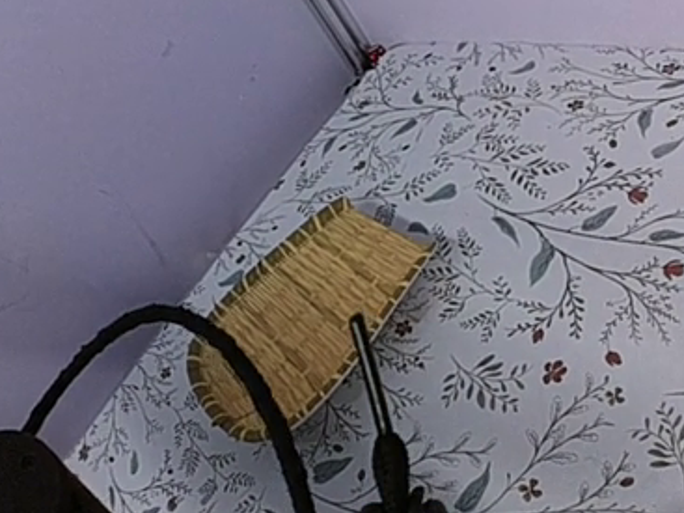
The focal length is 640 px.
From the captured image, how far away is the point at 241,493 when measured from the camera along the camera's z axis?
0.46 meters

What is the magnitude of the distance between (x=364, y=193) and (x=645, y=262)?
28.4 cm

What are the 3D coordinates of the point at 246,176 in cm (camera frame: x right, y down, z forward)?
(-11.5, -9.5, 75.4)

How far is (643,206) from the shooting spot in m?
0.42

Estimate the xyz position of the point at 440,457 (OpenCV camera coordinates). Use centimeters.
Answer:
(6.2, 13.1, 39.4)

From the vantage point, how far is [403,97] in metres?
0.67

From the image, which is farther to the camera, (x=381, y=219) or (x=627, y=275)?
(x=381, y=219)

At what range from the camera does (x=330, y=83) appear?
80.3cm

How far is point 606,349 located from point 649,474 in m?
0.09

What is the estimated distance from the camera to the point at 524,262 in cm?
45.2

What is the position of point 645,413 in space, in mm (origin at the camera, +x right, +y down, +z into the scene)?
(175, 95, 336)

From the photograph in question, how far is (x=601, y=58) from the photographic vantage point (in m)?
0.54

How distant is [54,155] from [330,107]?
364 mm

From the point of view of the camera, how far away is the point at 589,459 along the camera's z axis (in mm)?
339

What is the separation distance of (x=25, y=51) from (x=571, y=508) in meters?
0.60

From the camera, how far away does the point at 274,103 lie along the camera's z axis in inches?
29.77

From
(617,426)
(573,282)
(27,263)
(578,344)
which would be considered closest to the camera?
(617,426)

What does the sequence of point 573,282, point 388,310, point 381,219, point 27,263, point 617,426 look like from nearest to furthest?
point 617,426
point 573,282
point 388,310
point 381,219
point 27,263

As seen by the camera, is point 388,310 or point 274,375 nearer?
point 388,310

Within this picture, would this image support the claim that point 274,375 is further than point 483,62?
No

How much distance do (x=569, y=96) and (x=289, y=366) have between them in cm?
33.8

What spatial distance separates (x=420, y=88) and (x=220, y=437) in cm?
41.0

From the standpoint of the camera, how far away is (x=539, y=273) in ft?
1.45
